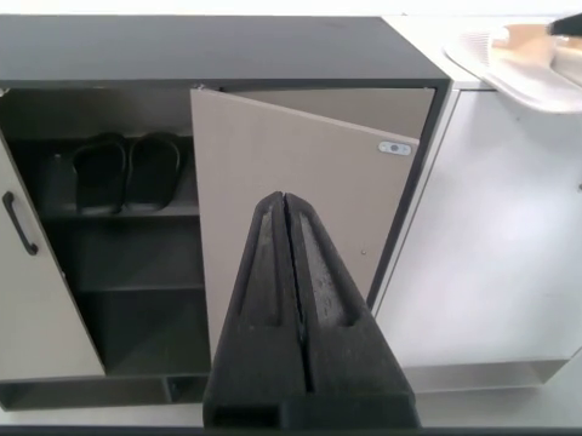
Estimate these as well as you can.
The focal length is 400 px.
Operator: Estimate the distance between the camera and pixel x=108, y=63.
Robot: 31.3 centimetres
Operator: Can you tell how far pixel x=277, y=30 is from the camera?
Robot: 42.8 centimetres
Operator: How far do you reckon pixel x=466, y=138 is from pixel x=108, y=63?
Robot: 32.2 centimetres
